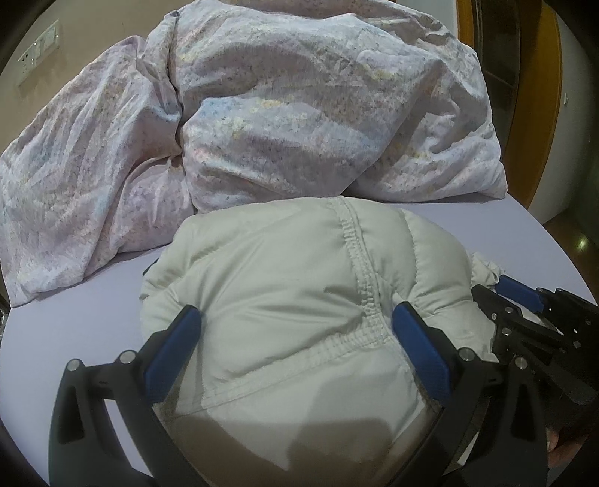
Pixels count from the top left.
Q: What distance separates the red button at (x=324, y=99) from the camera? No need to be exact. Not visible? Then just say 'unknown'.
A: unknown
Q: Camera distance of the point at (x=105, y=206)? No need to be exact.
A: The camera is 217 millimetres from the point at (x=105, y=206).
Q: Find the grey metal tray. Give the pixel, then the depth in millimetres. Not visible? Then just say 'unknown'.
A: unknown
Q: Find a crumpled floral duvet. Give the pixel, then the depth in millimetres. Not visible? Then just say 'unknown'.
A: (x=281, y=112), 234 millimetres
